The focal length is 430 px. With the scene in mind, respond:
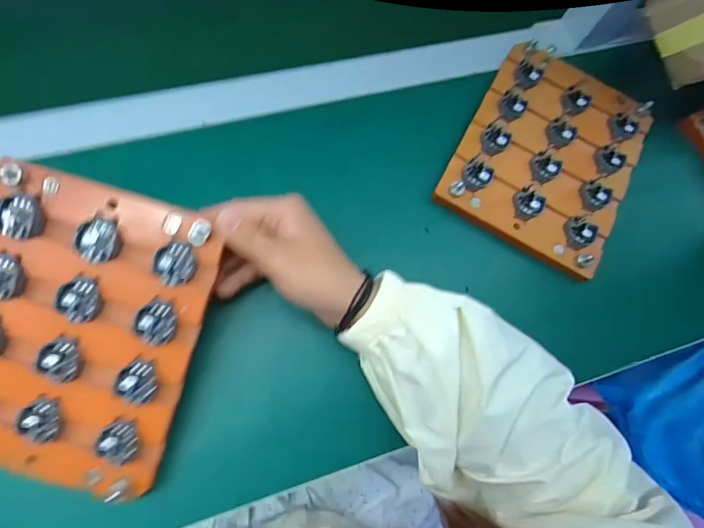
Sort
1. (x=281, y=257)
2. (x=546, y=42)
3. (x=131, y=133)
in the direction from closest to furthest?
(x=281, y=257)
(x=131, y=133)
(x=546, y=42)

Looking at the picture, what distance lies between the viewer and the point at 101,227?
276mm

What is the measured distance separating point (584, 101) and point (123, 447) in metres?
0.464

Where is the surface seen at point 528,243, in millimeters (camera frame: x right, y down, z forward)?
(149, -17, 364)

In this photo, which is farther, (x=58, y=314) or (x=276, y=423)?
(x=276, y=423)

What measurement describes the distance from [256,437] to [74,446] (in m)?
0.115

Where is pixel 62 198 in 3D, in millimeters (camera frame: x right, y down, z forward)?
(-187, -42, 278)

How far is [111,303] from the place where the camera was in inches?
10.99

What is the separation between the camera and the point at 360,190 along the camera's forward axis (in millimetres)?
426

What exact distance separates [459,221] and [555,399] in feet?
0.573

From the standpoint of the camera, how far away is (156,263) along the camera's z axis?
0.907ft

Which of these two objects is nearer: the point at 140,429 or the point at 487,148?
the point at 140,429

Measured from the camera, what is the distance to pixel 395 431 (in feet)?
1.038

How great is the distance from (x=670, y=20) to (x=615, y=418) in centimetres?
53.5

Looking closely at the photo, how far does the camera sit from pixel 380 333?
280 mm

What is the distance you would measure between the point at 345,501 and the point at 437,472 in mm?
167

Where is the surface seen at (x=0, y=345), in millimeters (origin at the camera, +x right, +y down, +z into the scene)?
(-224, 52, 274)

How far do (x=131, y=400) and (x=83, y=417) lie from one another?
3.3 cm

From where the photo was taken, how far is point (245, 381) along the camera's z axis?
1.060 ft

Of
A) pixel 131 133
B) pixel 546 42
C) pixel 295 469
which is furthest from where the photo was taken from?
pixel 546 42

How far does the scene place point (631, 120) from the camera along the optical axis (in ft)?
1.298

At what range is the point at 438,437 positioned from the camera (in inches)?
11.25

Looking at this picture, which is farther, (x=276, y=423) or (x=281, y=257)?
(x=276, y=423)
